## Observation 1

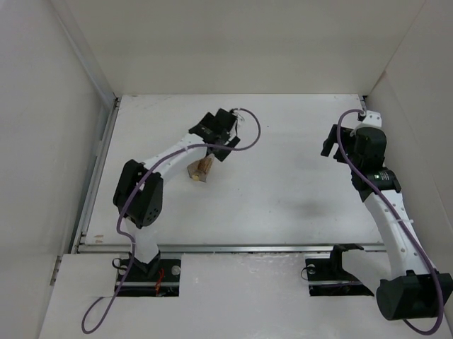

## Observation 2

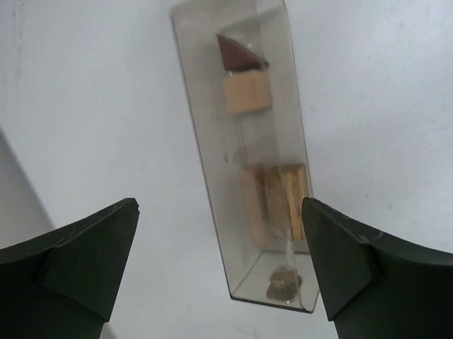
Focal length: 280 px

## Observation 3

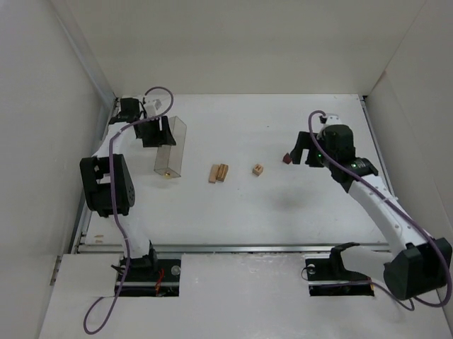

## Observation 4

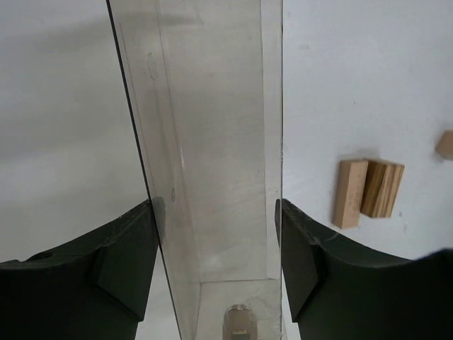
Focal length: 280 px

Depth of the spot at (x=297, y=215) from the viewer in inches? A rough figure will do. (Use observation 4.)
I'd say 4 inches.
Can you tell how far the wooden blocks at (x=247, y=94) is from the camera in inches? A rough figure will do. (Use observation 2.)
I'd estimate 9 inches.
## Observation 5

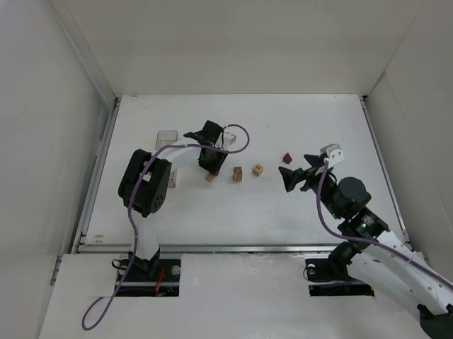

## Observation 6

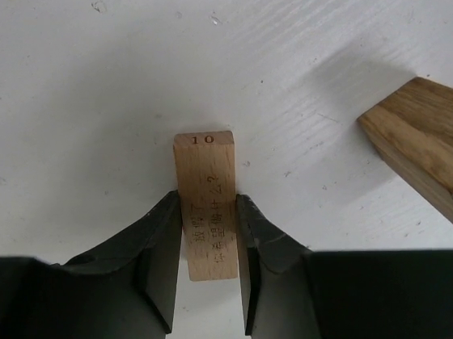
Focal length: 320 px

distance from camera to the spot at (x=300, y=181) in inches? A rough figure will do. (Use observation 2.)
About 9 inches.
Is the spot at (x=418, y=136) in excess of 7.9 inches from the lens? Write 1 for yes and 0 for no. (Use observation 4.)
1
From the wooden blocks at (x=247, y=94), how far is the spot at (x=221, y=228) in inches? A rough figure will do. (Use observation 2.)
About 6 inches apart.
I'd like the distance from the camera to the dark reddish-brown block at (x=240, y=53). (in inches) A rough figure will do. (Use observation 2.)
9 inches.
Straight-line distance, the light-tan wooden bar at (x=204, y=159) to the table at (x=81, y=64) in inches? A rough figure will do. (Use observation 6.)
~2 inches
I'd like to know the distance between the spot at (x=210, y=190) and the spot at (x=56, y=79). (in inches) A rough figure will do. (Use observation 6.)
I'd say 3 inches.
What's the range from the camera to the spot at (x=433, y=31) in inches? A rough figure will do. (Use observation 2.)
7 inches.
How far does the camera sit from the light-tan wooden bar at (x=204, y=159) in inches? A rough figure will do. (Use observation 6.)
It's 5 inches away.
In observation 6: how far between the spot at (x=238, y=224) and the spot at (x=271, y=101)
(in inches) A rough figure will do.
The distance is about 2 inches.
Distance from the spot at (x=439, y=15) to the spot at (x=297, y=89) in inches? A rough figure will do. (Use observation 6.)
Roughly 2 inches in a straight line.
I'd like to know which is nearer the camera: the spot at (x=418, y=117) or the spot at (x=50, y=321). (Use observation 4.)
the spot at (x=50, y=321)
